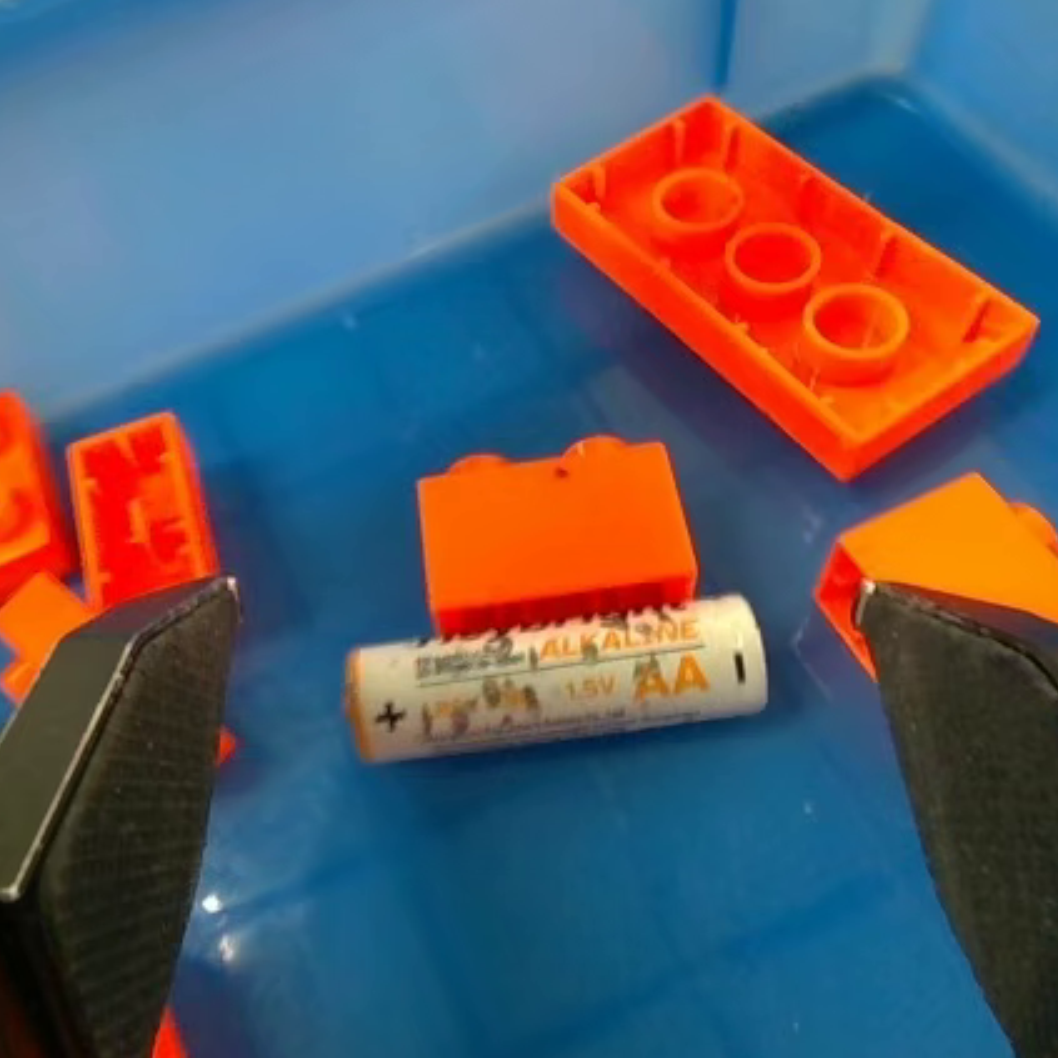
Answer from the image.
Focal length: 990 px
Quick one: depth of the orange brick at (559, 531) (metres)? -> About 0.135 m.
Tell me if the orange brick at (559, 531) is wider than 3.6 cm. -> No.
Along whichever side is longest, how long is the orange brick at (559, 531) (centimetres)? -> About 3.5 cm.
